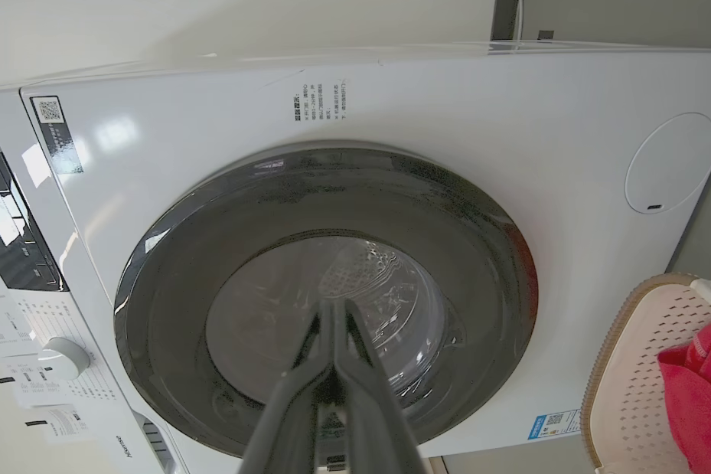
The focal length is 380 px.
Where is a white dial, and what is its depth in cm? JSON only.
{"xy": [63, 354], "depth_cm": 47.9}
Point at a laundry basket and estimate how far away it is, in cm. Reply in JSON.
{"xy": [678, 301], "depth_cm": 39.8}
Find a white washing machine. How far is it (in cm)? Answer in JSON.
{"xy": [457, 184], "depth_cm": 35.1}
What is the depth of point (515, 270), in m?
0.41
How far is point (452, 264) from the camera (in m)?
0.41
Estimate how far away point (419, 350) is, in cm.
52.5
